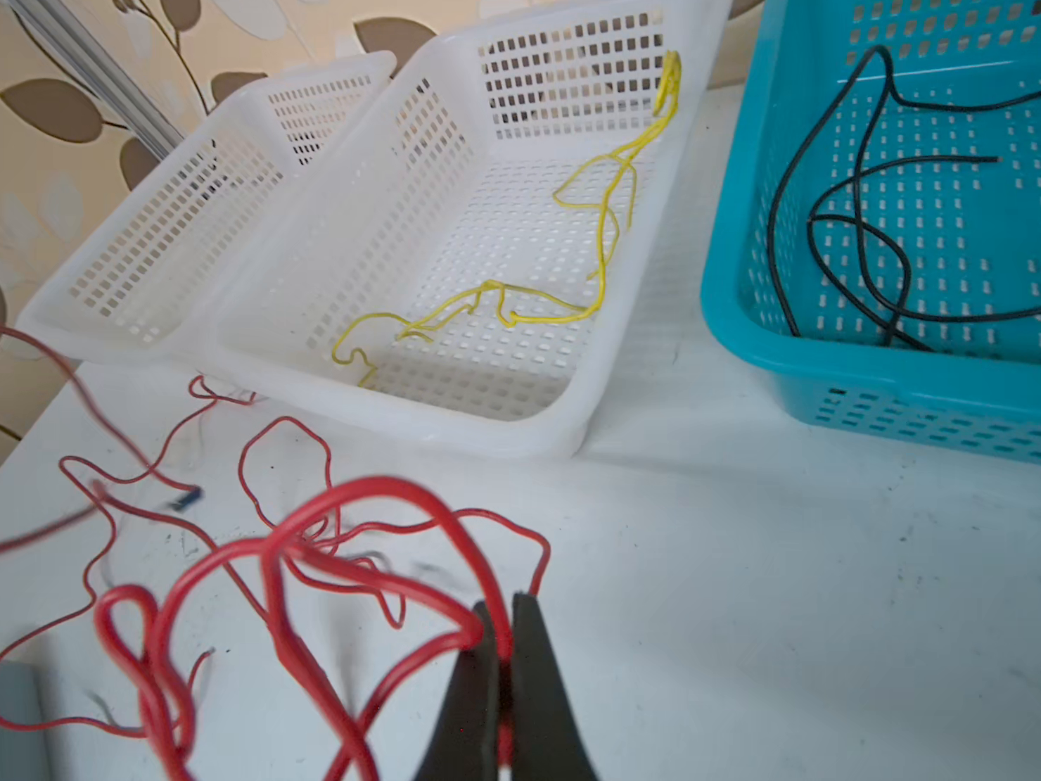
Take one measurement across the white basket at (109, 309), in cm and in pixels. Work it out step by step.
Actual size ≈ 35.8 cm
Opposite edges: (72, 357), (358, 56)
Size in pixels = √((358 - 72)² + (357 - 56)²) = 415 px
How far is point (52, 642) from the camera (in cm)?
34.4
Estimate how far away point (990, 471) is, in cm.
20.9
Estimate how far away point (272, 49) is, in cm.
54.7
